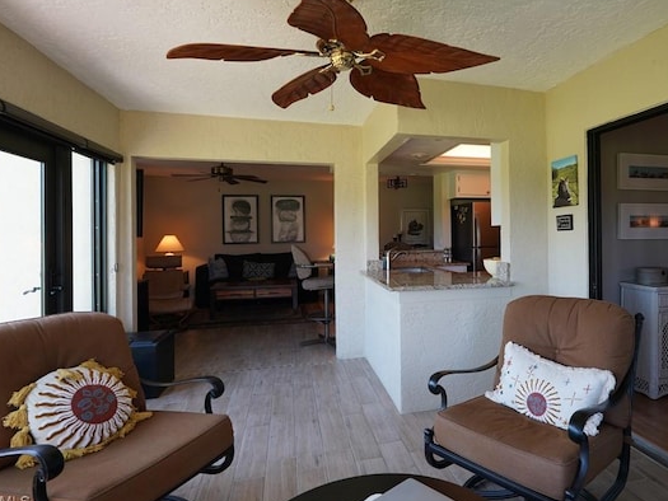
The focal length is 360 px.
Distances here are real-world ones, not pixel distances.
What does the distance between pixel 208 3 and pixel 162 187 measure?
5890 millimetres

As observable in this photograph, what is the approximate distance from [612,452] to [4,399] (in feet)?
8.26

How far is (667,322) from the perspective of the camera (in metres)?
2.57

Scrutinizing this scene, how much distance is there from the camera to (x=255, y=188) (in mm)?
7359

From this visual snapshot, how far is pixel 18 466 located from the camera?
4.62 feet

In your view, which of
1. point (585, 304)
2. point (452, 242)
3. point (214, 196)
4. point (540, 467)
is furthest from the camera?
point (214, 196)

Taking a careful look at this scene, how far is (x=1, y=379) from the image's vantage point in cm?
148

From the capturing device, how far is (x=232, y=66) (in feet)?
8.26

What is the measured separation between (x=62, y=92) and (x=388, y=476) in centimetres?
315

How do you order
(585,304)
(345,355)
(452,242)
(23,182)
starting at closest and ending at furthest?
(585,304)
(23,182)
(345,355)
(452,242)

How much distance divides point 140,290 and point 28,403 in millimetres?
3625

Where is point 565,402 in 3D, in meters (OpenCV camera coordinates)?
(1.04, 0.68, 1.54)

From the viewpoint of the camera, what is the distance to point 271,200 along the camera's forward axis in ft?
24.5

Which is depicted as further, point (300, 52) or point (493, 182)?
point (493, 182)

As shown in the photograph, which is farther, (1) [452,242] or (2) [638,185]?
(1) [452,242]

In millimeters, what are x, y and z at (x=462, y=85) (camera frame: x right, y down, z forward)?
(995, -1268, 2716)

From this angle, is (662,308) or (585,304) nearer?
(585,304)

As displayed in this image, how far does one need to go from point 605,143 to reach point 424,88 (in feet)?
4.88

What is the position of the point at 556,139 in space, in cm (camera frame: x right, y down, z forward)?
(177, -88, 276)

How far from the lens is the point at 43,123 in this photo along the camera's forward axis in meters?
2.36

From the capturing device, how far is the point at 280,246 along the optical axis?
24.6 feet

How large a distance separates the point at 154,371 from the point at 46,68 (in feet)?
7.37

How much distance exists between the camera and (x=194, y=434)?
1582 millimetres
